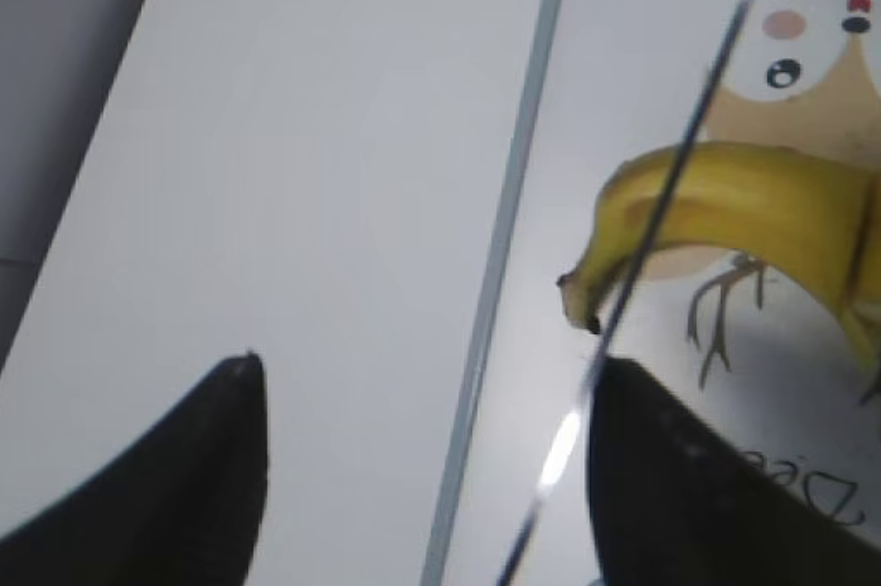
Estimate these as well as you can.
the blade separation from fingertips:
0.205 m.
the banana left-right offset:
Right: 0.130 m.
